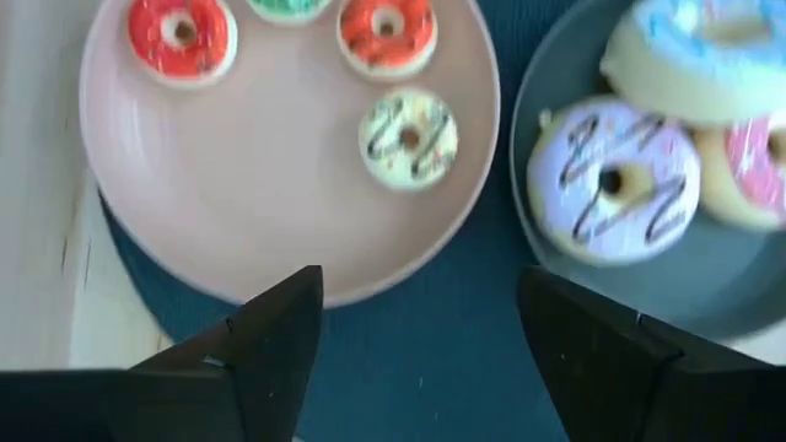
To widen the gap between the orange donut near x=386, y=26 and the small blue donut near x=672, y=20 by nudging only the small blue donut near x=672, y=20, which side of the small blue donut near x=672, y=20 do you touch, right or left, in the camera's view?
Left.
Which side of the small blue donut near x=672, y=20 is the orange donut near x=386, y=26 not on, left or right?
Right.
